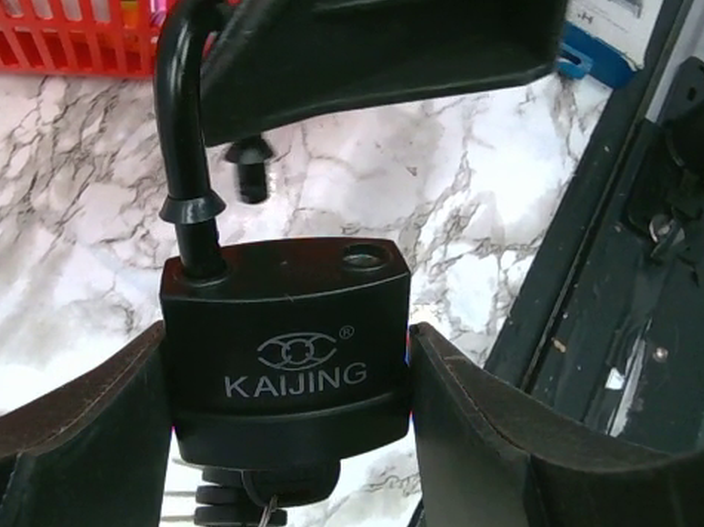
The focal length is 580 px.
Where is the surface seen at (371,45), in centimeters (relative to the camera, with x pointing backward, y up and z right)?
(-12.4, 4.7, 0.4)

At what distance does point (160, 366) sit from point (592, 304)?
14.77 inches

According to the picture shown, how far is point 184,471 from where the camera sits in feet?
1.04

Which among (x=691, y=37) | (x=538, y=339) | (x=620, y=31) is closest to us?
(x=538, y=339)

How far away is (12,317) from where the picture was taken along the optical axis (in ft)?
1.03

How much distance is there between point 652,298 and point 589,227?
0.230 ft

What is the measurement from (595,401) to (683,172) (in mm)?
212

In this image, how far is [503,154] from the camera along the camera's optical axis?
44.9 cm

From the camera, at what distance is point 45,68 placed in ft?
1.13

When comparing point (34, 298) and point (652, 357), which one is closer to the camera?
point (34, 298)

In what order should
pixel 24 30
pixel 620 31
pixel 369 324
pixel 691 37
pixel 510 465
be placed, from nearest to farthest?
pixel 510 465, pixel 369 324, pixel 24 30, pixel 620 31, pixel 691 37

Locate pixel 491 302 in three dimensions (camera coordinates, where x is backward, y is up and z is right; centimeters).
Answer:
(-40.6, -2.7, 9.5)

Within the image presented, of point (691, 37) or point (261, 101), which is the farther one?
point (691, 37)

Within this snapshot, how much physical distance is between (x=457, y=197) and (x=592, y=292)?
121mm

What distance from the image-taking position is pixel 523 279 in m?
0.42

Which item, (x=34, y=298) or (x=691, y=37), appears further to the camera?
(x=691, y=37)

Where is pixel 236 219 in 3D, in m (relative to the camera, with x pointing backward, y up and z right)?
(-0.371, 0.028, -0.075)

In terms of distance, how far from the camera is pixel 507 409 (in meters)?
0.09

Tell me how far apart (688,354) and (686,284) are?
0.182 feet

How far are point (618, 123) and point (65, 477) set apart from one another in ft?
1.69

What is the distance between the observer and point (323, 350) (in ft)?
0.39

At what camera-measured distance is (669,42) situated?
540mm

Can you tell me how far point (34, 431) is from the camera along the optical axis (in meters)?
0.08
